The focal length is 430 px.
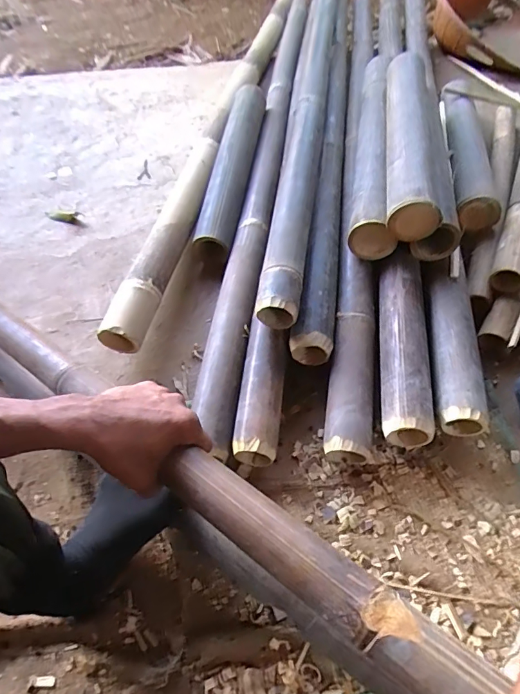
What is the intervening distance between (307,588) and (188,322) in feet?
1.74

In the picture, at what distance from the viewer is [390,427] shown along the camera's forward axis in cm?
57.8

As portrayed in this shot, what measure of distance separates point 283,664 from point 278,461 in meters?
0.24

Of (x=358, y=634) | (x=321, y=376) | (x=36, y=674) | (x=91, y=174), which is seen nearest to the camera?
(x=358, y=634)

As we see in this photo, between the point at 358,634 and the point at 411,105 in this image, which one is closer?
the point at 358,634

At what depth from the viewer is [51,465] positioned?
25.07 inches

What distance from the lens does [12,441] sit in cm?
35.9

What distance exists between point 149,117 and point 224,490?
43.11 inches

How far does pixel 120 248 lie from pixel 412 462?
682 mm

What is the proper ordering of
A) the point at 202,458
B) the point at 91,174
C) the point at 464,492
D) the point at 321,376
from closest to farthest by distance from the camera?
1. the point at 202,458
2. the point at 464,492
3. the point at 321,376
4. the point at 91,174

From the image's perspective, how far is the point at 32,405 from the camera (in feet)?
1.22

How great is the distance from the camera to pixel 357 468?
24.29 inches

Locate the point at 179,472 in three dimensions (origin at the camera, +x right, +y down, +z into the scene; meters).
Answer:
(-0.074, 0.117, 0.396)

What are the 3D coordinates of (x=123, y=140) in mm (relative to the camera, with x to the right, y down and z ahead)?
(-356, -540, 1117)

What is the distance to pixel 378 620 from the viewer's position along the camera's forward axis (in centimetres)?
31.4

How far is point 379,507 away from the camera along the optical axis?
23.28 inches

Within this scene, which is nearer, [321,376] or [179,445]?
[179,445]

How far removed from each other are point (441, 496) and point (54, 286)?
77.1 cm

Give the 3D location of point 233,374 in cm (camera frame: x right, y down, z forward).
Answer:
(-4.0, 4.2, 64.8)

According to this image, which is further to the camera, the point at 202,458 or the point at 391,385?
the point at 391,385

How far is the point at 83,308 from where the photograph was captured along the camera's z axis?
2.632ft

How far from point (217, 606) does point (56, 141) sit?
109.1cm

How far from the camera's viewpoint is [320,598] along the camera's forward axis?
332 millimetres
